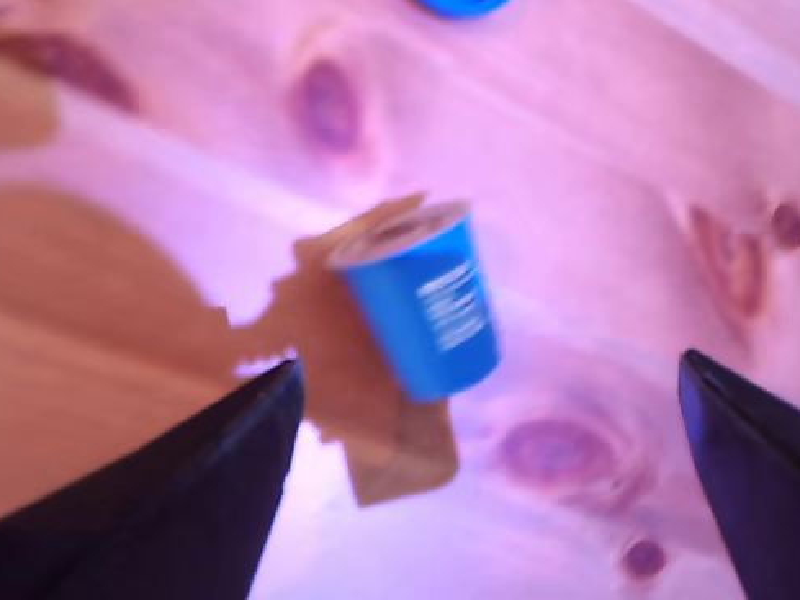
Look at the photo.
In reality, the blue capsule is 1.0 inches wide.
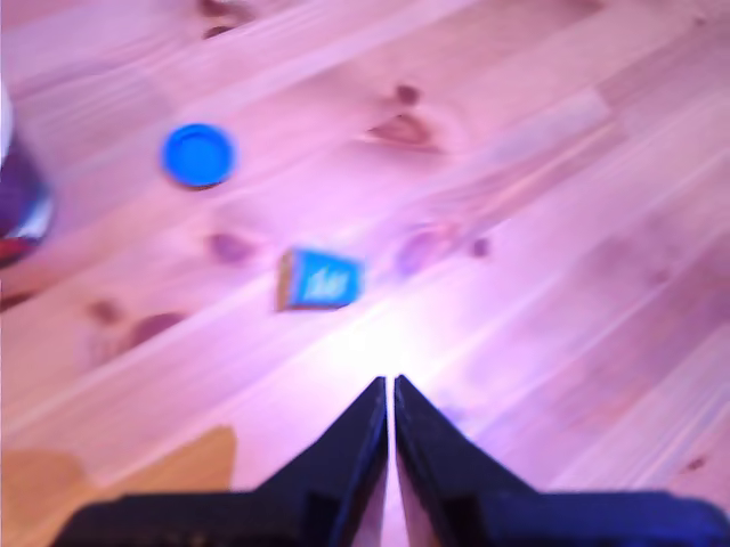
In reality, the round blue disc is 1.5 inches wide.
